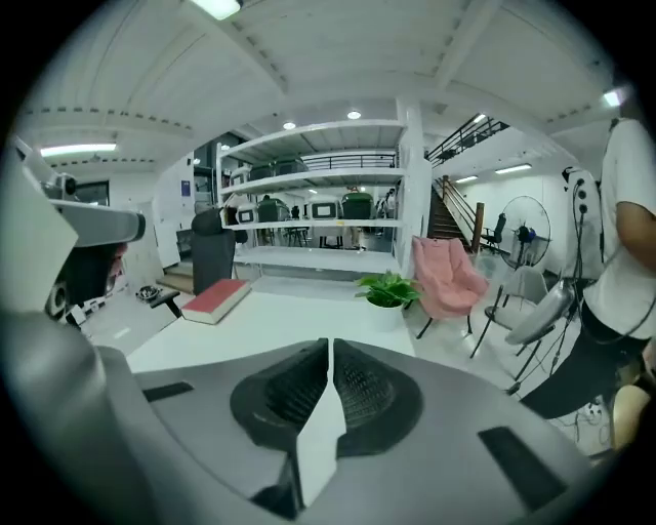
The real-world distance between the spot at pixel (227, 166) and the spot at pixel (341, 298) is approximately 682 cm.
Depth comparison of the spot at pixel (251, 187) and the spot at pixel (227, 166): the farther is the spot at pixel (227, 166).
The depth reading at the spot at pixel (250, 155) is 147 cm.
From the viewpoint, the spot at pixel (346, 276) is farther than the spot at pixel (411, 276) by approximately 63 cm.
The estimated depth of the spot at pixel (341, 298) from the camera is 179 cm.
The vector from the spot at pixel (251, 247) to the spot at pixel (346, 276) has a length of 149 cm.
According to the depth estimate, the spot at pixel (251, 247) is 218 cm from the camera.
